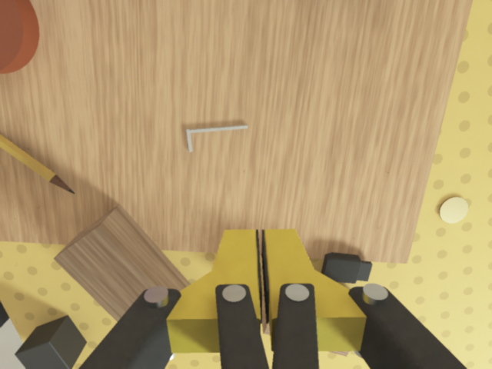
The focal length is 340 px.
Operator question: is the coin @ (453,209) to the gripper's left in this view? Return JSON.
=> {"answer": false}
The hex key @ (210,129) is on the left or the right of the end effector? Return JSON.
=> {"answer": "left"}
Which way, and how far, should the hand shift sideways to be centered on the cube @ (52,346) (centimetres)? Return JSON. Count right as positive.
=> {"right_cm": -16.5}
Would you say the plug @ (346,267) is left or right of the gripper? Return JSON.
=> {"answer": "right"}
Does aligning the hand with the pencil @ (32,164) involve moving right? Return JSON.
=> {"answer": false}
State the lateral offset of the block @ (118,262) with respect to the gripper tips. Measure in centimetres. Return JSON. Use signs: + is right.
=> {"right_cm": -9.7}
